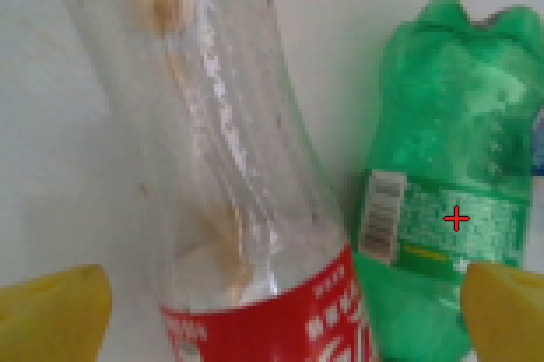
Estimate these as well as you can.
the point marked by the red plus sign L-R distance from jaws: Right 2.2 inches
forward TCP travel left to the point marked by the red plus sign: 1.2 inches
